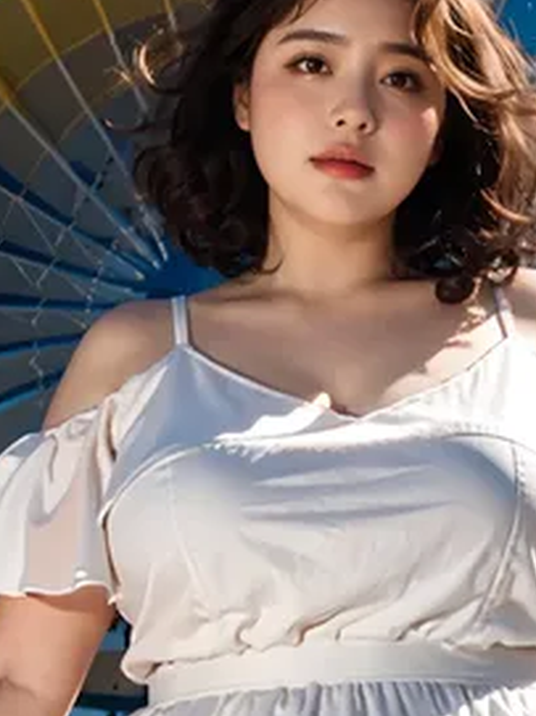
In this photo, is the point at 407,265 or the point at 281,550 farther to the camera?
the point at 407,265

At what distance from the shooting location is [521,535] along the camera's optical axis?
5.61 feet

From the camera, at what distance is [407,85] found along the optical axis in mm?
1964

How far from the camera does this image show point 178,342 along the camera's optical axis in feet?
6.40

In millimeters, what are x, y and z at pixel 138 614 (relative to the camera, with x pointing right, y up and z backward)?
(-109, -216, -1784)

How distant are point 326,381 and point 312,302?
147 mm

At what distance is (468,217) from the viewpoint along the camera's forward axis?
2.08m

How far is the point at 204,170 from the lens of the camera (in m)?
2.19

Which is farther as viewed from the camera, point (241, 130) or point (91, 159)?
point (91, 159)

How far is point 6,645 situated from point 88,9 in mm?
19385

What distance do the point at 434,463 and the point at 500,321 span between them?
0.95 feet

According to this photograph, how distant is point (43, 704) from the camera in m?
1.89

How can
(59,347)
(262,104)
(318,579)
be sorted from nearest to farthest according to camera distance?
(318,579) → (262,104) → (59,347)

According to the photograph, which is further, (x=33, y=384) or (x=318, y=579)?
(x=33, y=384)

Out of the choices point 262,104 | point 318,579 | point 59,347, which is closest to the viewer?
point 318,579

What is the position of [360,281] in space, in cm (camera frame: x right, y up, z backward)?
(9, 7, -203)

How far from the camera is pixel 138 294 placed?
1910 centimetres

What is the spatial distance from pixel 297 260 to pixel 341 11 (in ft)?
0.78

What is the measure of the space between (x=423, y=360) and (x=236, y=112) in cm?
40

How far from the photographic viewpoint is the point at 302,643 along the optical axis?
1683 millimetres

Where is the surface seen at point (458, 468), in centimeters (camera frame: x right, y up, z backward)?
(15, -9, -172)

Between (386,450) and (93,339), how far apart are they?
374 mm

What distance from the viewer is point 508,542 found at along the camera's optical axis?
170cm
